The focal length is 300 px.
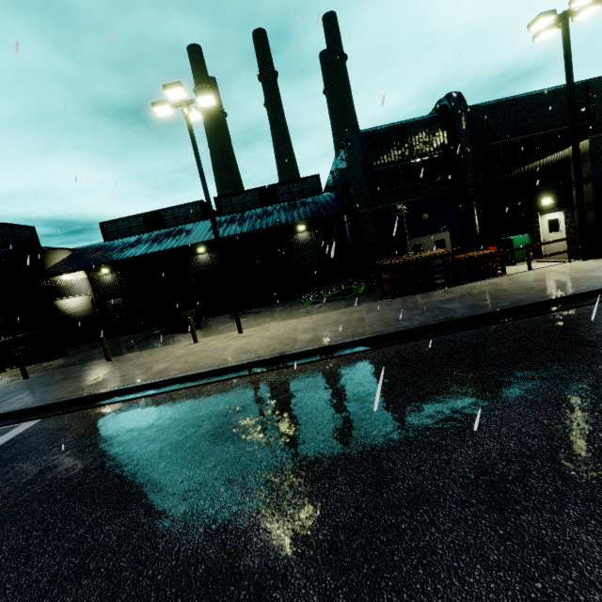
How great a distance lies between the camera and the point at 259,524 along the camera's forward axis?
349cm

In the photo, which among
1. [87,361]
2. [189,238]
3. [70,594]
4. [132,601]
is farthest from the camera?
[189,238]

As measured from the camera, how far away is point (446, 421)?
15.1ft

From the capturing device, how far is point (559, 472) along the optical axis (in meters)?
3.32

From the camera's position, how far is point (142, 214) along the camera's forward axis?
3050 centimetres

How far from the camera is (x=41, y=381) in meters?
12.4

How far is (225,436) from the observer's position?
18.2 feet

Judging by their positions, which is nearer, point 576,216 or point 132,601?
point 132,601

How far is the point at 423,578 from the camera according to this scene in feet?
8.45

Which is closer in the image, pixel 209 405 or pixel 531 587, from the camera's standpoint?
pixel 531 587

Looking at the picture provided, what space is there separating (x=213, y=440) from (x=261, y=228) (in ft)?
59.8

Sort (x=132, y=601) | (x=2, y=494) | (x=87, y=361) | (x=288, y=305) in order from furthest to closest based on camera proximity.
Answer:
(x=288, y=305)
(x=87, y=361)
(x=2, y=494)
(x=132, y=601)

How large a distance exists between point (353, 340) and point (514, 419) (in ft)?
15.6

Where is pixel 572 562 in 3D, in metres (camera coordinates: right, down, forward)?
(2.22, 2.14, 2.47)

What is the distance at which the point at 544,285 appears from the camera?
34.2 feet

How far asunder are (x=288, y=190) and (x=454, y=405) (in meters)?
28.7

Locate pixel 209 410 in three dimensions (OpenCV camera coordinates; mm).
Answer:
(-2079, 2484, 6824)

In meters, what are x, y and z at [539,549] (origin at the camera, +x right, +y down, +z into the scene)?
(2.07, 2.16, 2.61)

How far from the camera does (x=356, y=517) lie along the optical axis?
3.30 meters

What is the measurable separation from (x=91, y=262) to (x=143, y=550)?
80.6 ft

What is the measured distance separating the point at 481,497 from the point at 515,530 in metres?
0.42

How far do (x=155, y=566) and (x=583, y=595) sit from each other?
12.6 feet

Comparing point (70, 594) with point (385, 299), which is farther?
point (385, 299)
